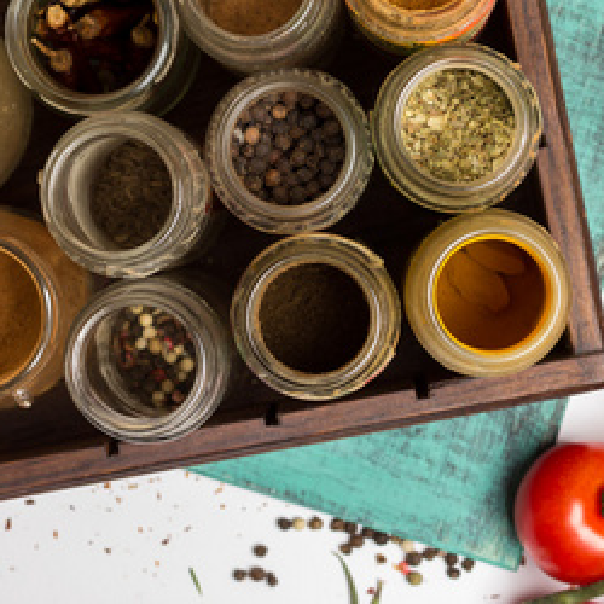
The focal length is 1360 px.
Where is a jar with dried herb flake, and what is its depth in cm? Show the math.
Position in the image: (129, 196)
Endpoints: (47, 160), (216, 235)
Size in pixels = √((216 − 47)² + (235 − 160)²) = 185 px
Real size ≈ 5.1 cm
Depth = focal length × real size ÷ size in pixels = 1360 × 5.1 ÷ 185 = 37.5 cm
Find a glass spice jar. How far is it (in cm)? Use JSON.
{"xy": [100, 32], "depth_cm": 38.5}
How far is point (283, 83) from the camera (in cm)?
37.0
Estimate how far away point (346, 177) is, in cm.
36.7
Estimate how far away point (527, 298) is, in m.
0.389
